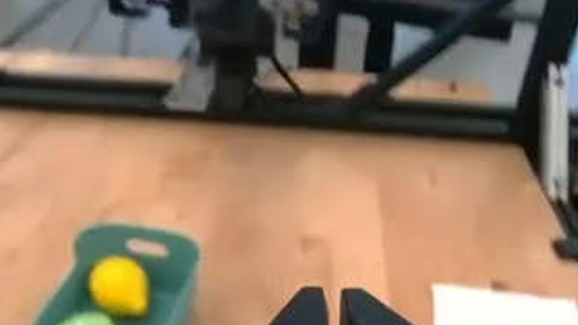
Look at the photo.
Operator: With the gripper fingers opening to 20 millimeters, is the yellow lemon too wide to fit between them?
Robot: Yep
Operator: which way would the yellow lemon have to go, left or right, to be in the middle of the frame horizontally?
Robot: Right
